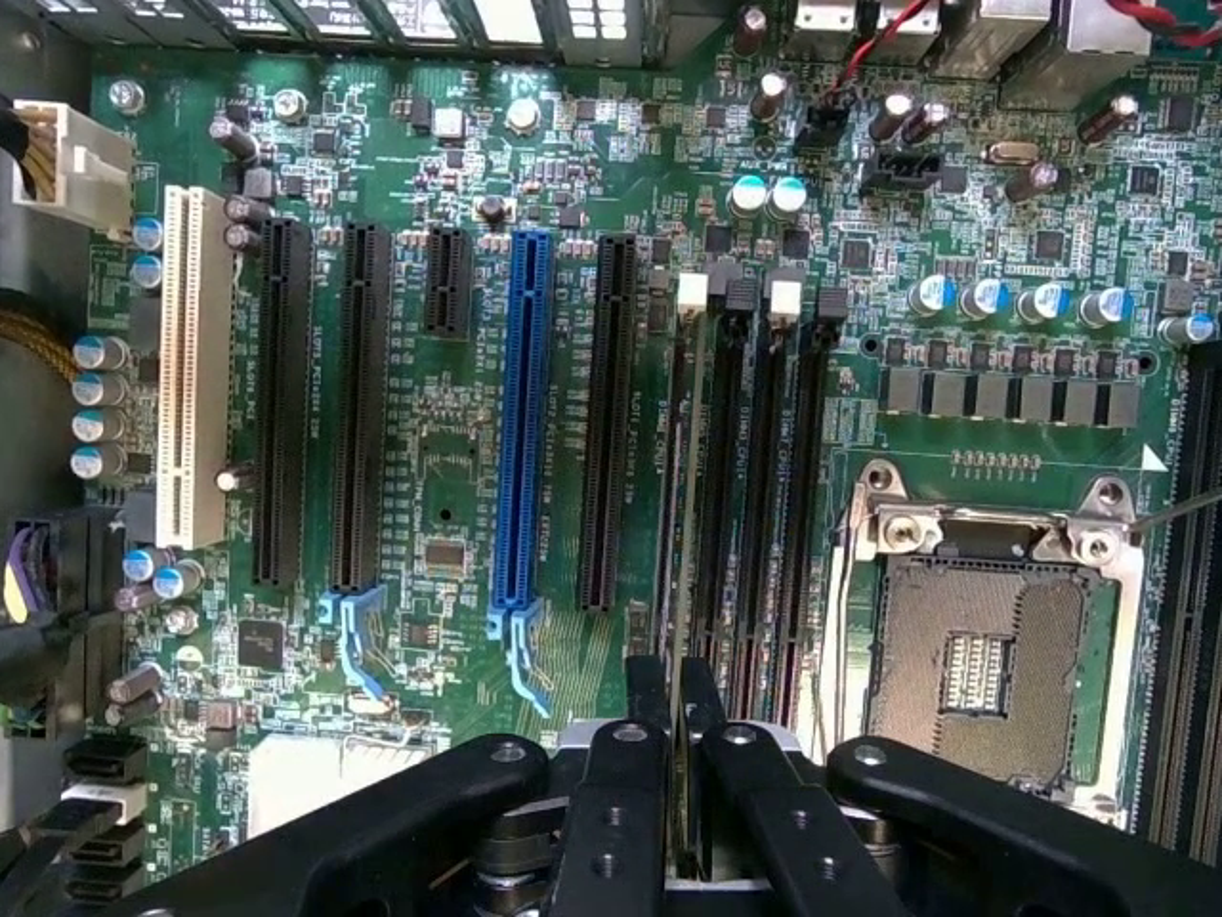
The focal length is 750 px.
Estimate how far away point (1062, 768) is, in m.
0.187
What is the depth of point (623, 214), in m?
0.186
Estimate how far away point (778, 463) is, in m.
0.186
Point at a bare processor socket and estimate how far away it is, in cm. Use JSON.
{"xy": [984, 648], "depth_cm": 18.6}
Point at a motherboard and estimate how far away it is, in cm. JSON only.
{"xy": [442, 499], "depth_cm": 19.2}
